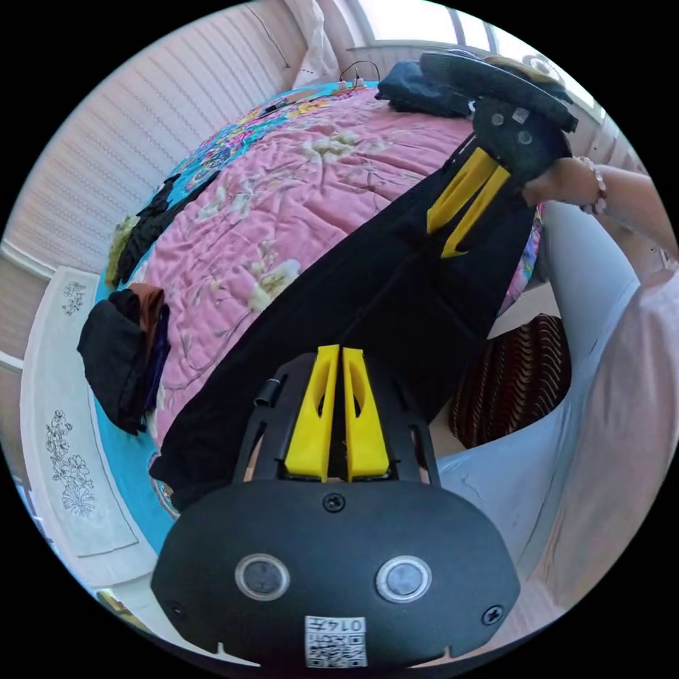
Give the 3D distance separating the surface at (249,259) and the surface at (459,458). In meters, please.
Answer: 0.589 meters
Could you estimate how far the surface at (487,459) is from the camera? In meters, please.
Answer: 0.247 meters
What's the camera depth reading for the surface at (264,286)? In meters, please.
Answer: 0.366 meters
